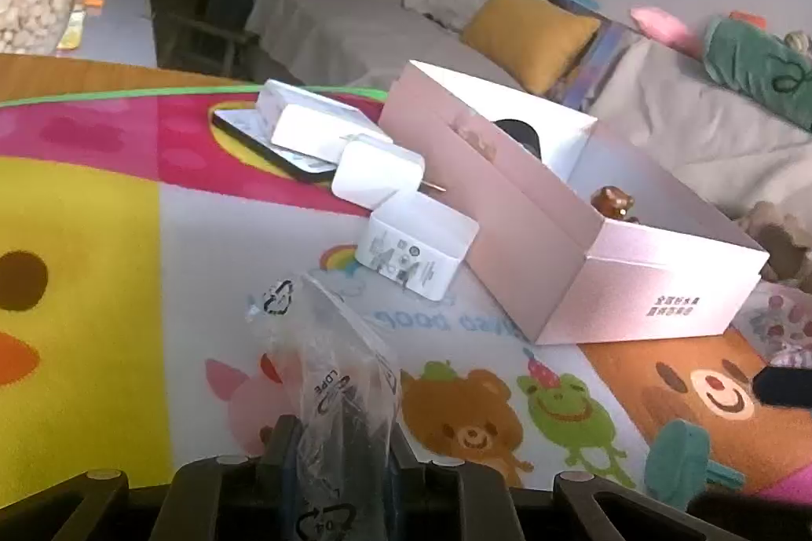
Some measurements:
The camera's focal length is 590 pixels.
Between the pink box at (570, 274) and the mustard-yellow cushion at (522, 33), which is nearer the lens?
Options: the mustard-yellow cushion | the pink box
the pink box
From where this photo was taken, how far away is the white package at (374, 167)?
Options: 8.4 inches | 17.3 inches | 12.0 inches | 24.9 inches
12.0 inches
Check whether the white package at (374, 167) measures more than 2.2 inches from side to side.
Options: No | Yes
No
